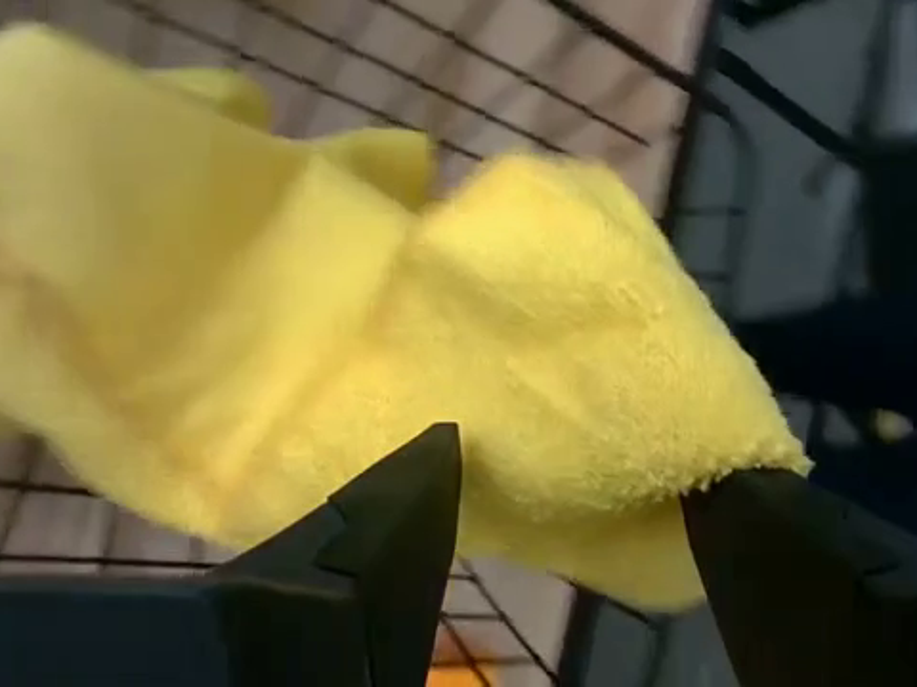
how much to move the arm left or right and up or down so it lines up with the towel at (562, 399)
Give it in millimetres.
3mm left and 12mm up in the gripper's frame.
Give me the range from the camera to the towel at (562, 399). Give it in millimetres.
Maybe 103mm.
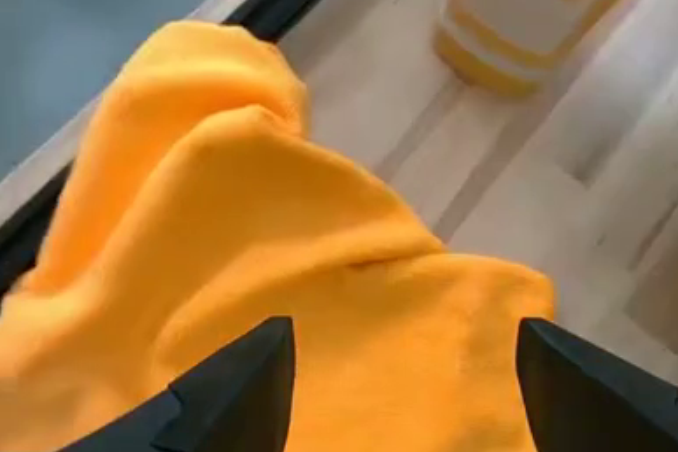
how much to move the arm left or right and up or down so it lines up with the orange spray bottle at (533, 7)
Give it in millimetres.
67mm right and 71mm up in the gripper's frame.
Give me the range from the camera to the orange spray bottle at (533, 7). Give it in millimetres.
Maybe 256mm.
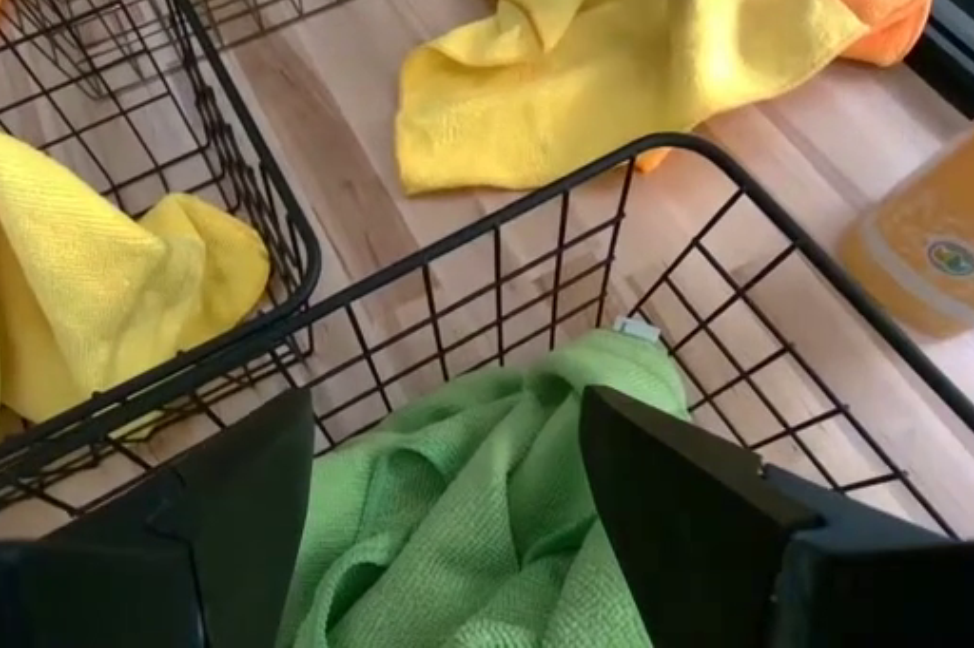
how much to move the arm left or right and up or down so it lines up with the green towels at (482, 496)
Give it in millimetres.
16mm right and 72mm down in the gripper's frame.
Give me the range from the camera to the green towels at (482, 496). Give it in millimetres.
Maybe 200mm.
